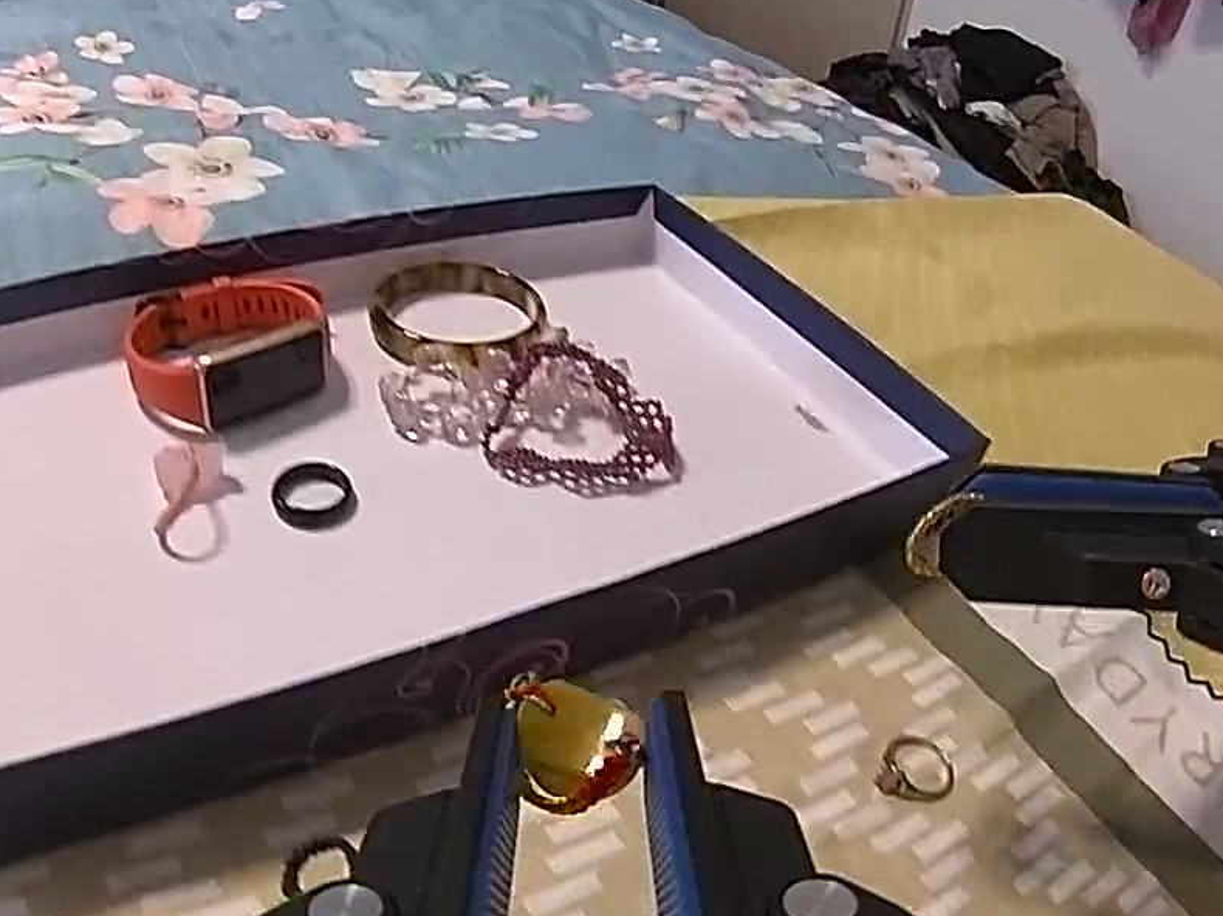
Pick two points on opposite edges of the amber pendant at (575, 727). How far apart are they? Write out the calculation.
Actual size ~ 1.8 cm
Opposite edges: (568, 682), (588, 810)
Size in pixels = sqrt((588 - 568)**2 + (810 - 682)**2) = 130 px
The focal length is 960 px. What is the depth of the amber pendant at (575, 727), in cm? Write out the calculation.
Depth = focal length * actual size / size in pixels = 960 * 1.8 / 130 = 13.3 cm
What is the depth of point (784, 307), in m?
0.332
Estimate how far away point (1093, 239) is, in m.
0.506
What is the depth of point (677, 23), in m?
1.139
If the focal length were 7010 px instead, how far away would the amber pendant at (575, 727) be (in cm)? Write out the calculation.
Depth = focal length * actual size / size in pixels = 7010 * 1.8 / 130 = 97.1 cm
